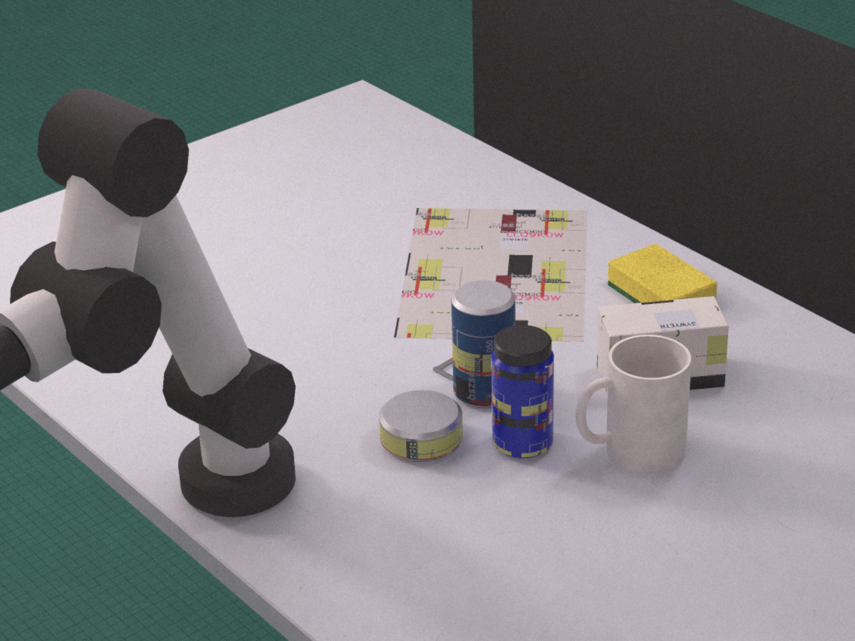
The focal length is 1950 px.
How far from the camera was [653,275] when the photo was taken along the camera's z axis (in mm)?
2198

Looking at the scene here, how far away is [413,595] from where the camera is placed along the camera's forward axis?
1792 mm

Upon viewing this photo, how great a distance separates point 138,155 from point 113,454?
0.47m

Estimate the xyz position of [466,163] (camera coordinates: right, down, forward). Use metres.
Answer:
(0.050, -0.202, 2.511)

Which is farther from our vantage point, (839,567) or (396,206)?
(396,206)

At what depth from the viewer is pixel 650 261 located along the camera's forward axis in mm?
2225

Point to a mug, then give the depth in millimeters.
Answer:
[643, 404], 1895 millimeters

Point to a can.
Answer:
(477,337)

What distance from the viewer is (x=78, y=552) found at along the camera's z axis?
3.12 meters

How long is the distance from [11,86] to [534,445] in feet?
9.69

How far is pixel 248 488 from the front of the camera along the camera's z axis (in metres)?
1.88

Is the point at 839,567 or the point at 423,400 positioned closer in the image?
the point at 839,567

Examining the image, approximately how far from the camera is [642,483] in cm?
192.6

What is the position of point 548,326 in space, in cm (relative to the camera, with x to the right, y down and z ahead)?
(13.5, 0.7, 217.4)

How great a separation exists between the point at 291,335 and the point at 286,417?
29.6cm

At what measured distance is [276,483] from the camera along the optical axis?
189.4cm

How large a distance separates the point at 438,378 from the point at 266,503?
0.28 metres

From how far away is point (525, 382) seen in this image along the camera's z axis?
190.9 cm

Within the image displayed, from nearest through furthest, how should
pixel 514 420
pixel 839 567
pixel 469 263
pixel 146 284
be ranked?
pixel 146 284 < pixel 839 567 < pixel 514 420 < pixel 469 263
